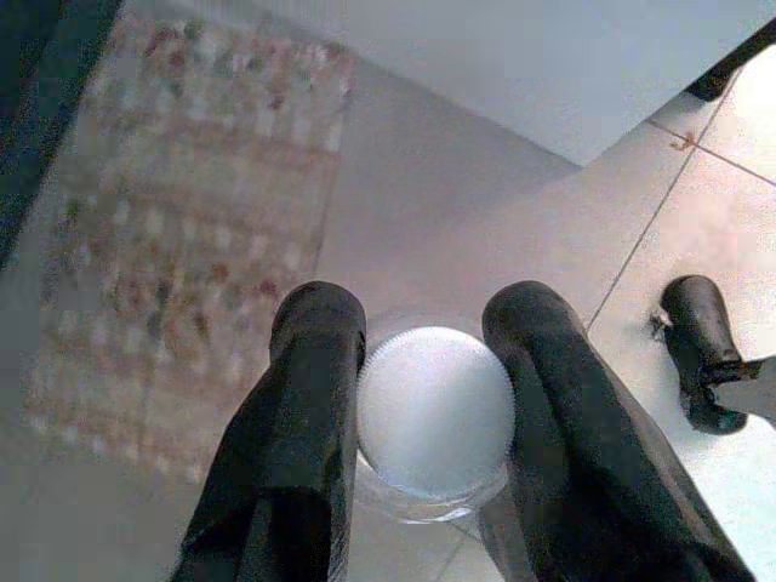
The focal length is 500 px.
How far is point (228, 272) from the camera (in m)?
0.673
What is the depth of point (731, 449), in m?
0.608
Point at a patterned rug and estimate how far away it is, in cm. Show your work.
Position in the image: (192, 172)
Edge pixels: (128, 457), (222, 28)
Apparent size = √((222 − 128)² + (457 − 28)²) = 439 px
True size ≈ 61.8 cm
Distance from the camera = focal length × true size ÷ apparent size = 500 × 61.8 ÷ 439 = 70.4 cm
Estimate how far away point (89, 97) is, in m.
0.684
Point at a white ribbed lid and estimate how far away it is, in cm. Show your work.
Position in the image: (434, 391)
Edge pixels: (435, 326), (435, 497)
Apparent size = 497 − 326 = 171 px
True size ≈ 2.7 cm
Distance from the camera = focal length × true size ÷ apparent size = 500 × 2.7 ÷ 171 = 7.9 cm
